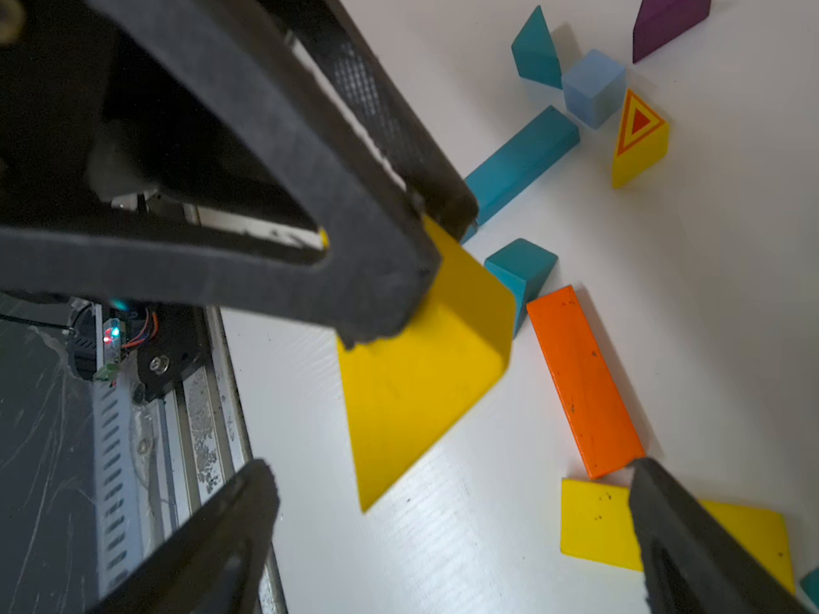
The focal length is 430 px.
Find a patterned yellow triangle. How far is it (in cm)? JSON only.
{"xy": [638, 136], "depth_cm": 25.3}
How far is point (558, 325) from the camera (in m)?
0.241
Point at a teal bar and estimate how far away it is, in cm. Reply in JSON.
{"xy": [521, 163], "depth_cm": 29.0}
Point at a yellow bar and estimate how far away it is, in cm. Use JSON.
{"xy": [598, 522], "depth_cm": 19.7}
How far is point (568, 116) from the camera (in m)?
0.307
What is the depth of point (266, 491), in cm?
9.5
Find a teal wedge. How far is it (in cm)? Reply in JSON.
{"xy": [536, 49], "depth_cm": 30.7}
